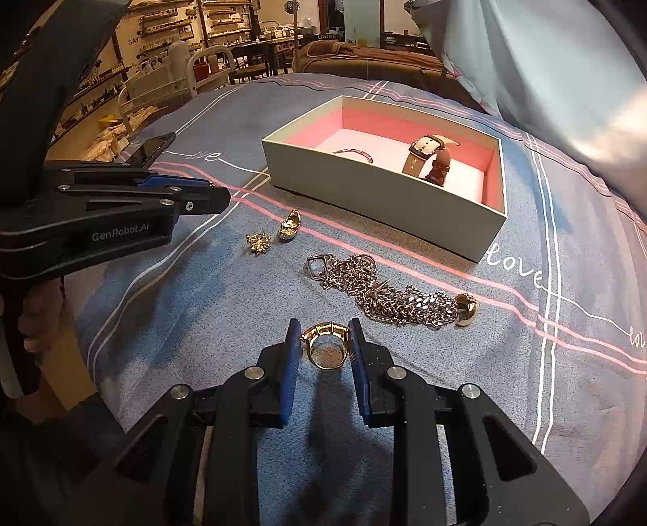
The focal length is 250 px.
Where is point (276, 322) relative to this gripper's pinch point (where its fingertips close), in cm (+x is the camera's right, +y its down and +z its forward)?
(-3.0, 0.1, 1.9)

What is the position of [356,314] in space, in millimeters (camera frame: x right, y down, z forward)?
(21, 33, 151)

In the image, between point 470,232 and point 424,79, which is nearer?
point 470,232

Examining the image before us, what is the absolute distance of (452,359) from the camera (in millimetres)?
125

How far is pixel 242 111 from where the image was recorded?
0.371m

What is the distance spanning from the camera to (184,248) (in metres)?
0.188

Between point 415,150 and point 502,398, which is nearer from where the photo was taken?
point 502,398

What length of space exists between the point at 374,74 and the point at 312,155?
105.3 cm

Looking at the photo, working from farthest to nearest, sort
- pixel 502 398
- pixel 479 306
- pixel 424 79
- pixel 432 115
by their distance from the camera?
pixel 424 79
pixel 432 115
pixel 479 306
pixel 502 398

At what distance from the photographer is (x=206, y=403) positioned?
0.204ft

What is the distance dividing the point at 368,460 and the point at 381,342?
70 millimetres

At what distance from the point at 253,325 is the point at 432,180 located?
19.9 cm

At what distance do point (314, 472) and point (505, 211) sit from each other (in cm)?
18.7

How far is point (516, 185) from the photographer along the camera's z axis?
0.715ft

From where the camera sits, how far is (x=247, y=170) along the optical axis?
0.253 meters

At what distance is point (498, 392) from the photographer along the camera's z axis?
0.108m

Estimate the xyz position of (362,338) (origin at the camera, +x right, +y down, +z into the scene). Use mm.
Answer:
(16, 32, 99)

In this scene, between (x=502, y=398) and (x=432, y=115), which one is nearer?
(x=502, y=398)

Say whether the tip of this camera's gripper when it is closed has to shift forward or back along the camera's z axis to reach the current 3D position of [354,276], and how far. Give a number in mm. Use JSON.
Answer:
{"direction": "forward", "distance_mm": 38}

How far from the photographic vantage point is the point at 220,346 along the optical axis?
136mm

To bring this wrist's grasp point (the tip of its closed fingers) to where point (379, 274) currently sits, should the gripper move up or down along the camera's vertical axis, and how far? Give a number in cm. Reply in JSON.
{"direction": "up", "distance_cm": 2.8}

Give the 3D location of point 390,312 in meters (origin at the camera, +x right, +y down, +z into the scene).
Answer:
(0.041, 0.031, 0.147)

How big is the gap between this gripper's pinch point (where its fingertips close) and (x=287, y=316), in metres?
0.032

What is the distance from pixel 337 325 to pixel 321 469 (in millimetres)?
78

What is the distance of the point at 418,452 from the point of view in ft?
0.139

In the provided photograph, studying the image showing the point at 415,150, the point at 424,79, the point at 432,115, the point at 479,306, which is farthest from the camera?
the point at 424,79

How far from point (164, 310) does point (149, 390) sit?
59mm
